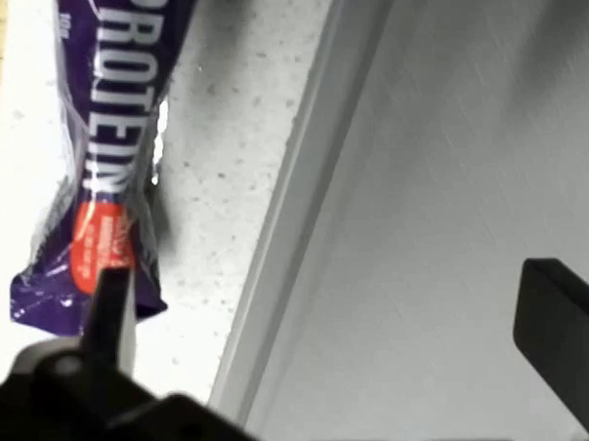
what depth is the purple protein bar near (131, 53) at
0.173 m
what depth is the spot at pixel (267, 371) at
0.272 m
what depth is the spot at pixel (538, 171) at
0.243 m
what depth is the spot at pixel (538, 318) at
0.158 m
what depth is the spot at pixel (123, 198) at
0.187 m
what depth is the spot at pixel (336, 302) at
0.259 m
